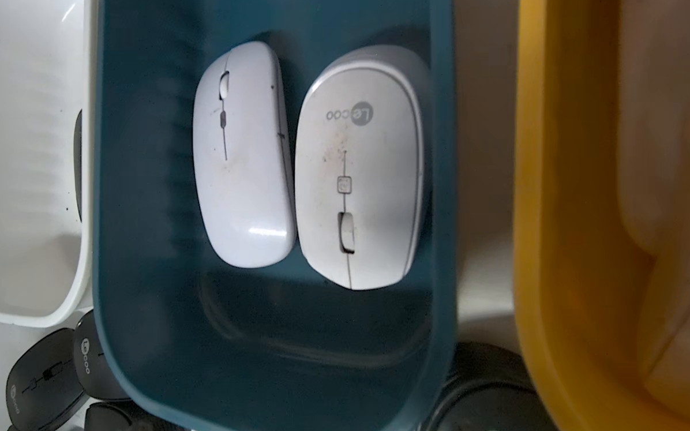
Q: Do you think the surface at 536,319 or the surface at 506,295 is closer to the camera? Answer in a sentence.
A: The surface at 536,319 is closer to the camera.
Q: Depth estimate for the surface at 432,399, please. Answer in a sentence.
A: That's 0.107 metres.
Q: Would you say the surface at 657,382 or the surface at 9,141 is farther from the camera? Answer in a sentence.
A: The farther one is the surface at 9,141.
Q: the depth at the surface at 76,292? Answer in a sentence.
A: That's 0.180 metres.
